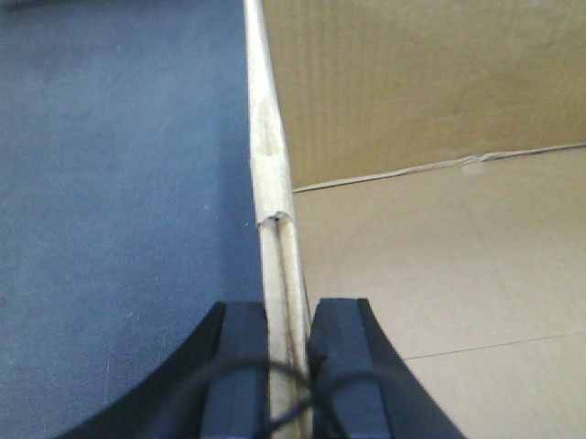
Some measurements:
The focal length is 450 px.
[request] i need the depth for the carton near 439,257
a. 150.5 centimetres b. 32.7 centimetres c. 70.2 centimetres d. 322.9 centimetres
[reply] b. 32.7 centimetres
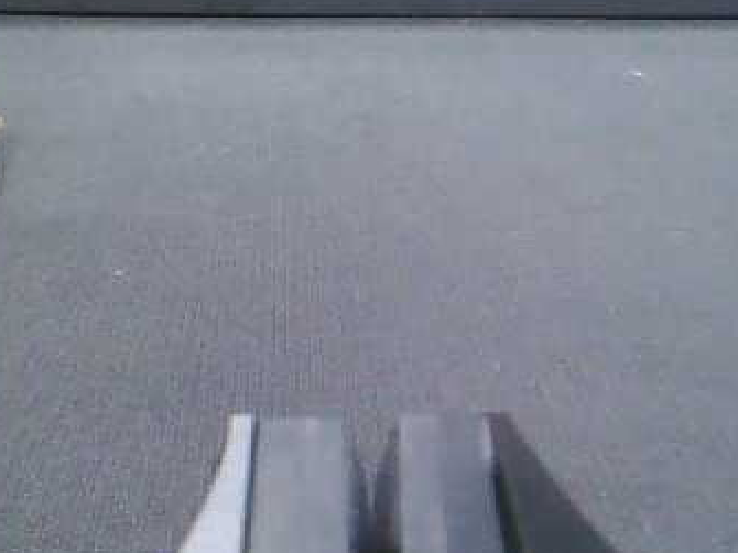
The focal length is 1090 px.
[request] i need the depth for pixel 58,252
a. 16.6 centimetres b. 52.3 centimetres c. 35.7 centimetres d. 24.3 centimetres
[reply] b. 52.3 centimetres
